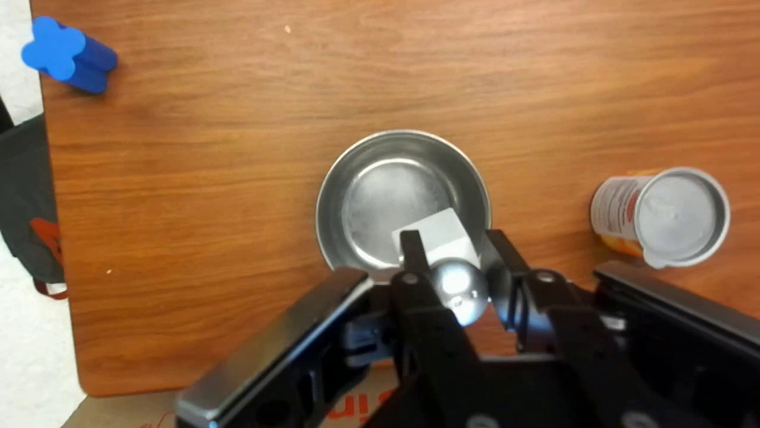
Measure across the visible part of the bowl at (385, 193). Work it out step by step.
Actual size ≈ 11.5 cm
Edge pixels: (315, 209), (484, 186)
Size in pixels = √((484 − 315)² + (209 − 186)²) = 171 px
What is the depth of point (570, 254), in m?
0.351
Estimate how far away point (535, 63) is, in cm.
34.0
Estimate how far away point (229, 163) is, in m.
0.335
